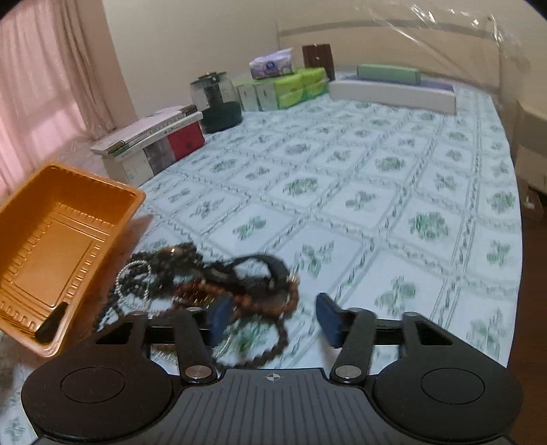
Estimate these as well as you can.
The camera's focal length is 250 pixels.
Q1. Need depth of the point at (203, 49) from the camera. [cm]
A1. ~123.1 cm

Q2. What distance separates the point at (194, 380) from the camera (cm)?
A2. ~5.3 cm

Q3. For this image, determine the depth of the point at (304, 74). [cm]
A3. ~67.4 cm

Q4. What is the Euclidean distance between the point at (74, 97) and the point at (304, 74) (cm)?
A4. ~177.2 cm

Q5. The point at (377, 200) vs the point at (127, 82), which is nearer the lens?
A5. the point at (377, 200)

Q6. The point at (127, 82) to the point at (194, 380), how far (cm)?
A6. ~150.3 cm

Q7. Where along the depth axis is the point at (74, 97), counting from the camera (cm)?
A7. ~125.4 cm

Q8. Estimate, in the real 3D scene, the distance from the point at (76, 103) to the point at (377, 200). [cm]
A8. ~212.3 cm

